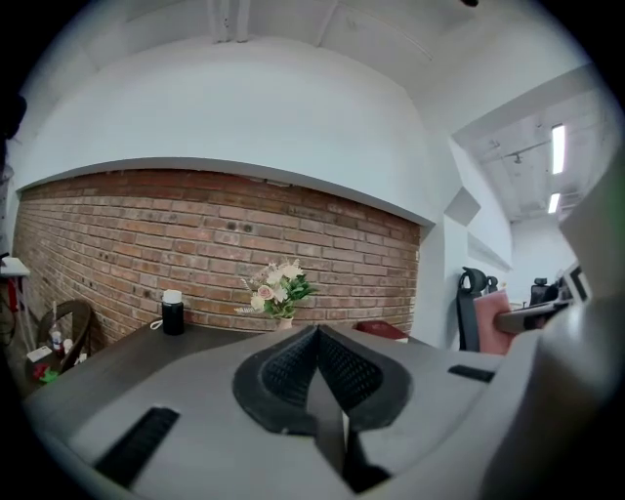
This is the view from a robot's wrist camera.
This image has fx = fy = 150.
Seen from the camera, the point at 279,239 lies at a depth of 63.5 cm.
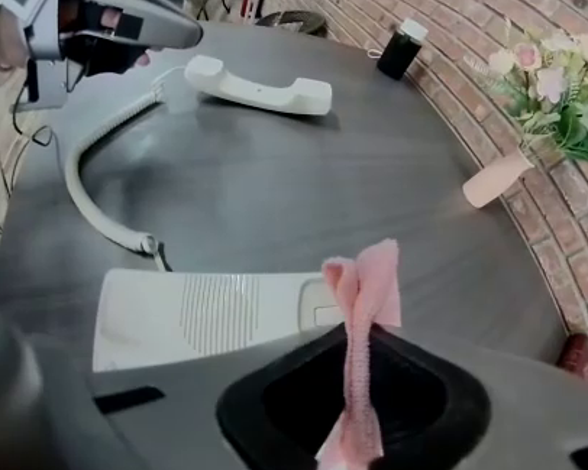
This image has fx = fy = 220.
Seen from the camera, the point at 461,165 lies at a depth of 35.4 cm.
